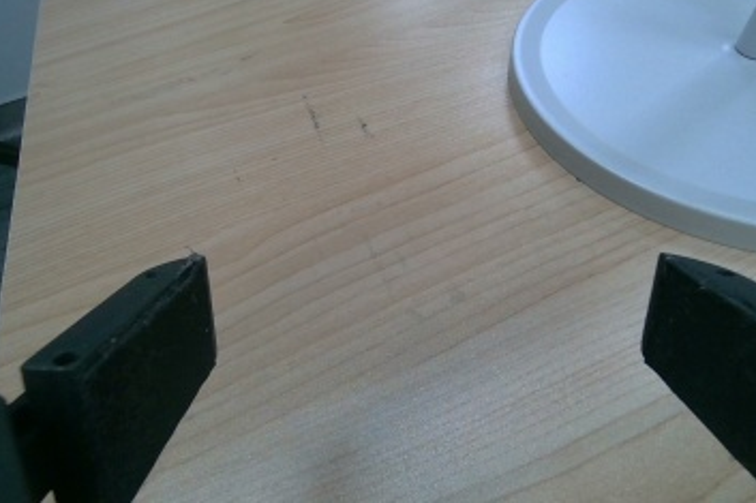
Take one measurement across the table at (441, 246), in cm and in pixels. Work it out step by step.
Real size ≈ 28.7 cm
Edge pixels: (9, 246), (724, 246)
Size in the image = 724 - 9 = 715 px
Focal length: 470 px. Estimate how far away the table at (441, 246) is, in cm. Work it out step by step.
Distance from the camera = focal length × real size / size in the image = 470 × 28.7 / 715 = 18.9 cm
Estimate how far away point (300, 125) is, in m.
0.226
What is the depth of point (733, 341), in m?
0.073
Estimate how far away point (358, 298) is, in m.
0.167
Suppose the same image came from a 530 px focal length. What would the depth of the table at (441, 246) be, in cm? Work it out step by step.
Distance from the camera = focal length × real size / size in the image = 530 × 28.7 / 715 = 21.3 cm
